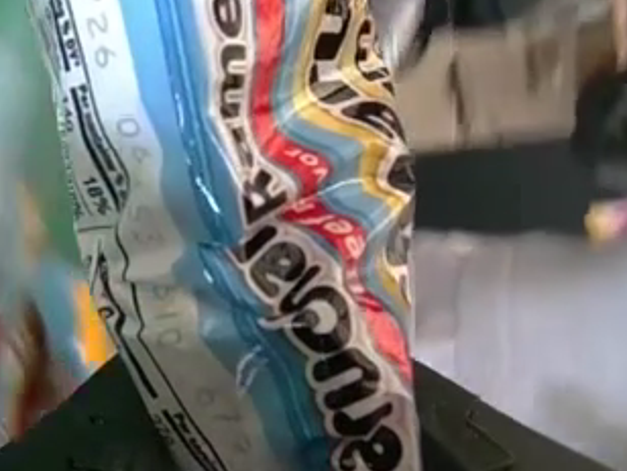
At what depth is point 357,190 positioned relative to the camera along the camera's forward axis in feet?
0.25

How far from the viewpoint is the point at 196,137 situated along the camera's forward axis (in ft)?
0.22

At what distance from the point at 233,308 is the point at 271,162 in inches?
0.63

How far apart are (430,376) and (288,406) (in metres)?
0.02

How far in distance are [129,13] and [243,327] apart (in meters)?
0.03

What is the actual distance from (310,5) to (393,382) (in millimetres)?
41

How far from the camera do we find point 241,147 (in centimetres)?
6.8

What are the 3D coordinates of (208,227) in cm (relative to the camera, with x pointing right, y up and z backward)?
(-1.1, 0.1, -6.9)

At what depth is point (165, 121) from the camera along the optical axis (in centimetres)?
6.6

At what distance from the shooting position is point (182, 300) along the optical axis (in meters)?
0.07

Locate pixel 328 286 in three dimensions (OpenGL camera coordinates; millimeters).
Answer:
(1, -5, -71)

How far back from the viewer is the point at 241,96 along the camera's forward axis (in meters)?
0.07

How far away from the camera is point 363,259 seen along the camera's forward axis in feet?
0.24

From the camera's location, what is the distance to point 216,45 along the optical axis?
66 mm

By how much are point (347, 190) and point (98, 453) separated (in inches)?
1.50

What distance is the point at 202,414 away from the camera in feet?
0.23

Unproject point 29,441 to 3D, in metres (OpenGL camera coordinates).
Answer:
(-0.028, -0.021, -0.062)

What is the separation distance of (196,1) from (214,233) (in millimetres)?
23
